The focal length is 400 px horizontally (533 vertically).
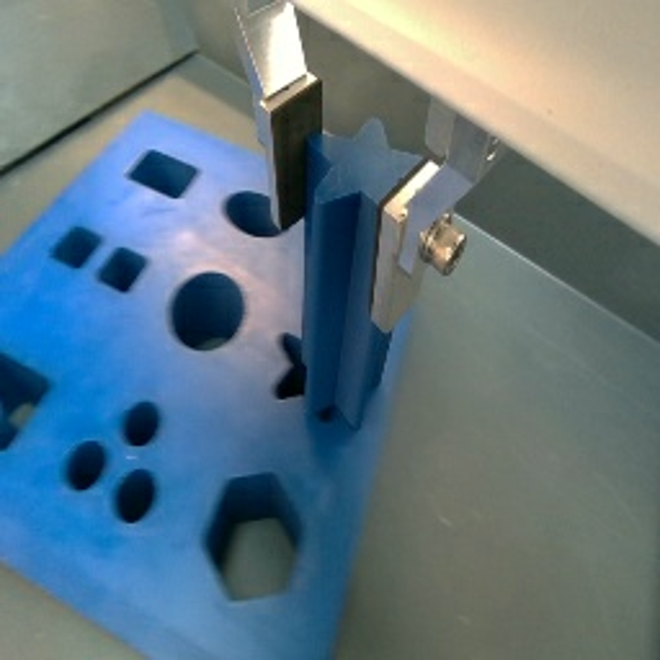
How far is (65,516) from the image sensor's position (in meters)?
0.169

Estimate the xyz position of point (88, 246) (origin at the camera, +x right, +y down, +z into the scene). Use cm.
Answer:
(-14.8, -4.0, 25.3)

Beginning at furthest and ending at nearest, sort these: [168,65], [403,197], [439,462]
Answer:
[168,65] > [439,462] > [403,197]

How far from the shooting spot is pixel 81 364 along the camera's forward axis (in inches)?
8.00

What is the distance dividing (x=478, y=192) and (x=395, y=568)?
24.3 cm

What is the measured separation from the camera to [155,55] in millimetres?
416

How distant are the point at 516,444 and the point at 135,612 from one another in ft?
0.748

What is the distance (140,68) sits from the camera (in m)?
0.405

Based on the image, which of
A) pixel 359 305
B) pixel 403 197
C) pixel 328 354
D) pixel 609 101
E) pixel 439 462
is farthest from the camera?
pixel 439 462

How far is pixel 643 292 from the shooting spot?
305mm

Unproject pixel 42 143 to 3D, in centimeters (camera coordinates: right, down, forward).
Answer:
(-24.5, -12.3, 34.8)

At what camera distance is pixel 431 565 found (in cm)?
22.2

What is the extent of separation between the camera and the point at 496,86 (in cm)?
6.9

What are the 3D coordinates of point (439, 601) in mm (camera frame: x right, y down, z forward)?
(63, 110, 214)

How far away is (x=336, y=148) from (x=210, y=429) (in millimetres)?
116

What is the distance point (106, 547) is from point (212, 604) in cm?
4.8

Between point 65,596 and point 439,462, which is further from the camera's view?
point 439,462

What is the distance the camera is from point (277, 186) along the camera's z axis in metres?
0.141

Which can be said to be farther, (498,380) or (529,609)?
(498,380)

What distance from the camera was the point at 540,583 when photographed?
22.3 centimetres

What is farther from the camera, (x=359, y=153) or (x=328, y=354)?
(x=328, y=354)

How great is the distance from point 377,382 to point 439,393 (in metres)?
0.084

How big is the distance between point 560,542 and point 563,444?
5.2 cm
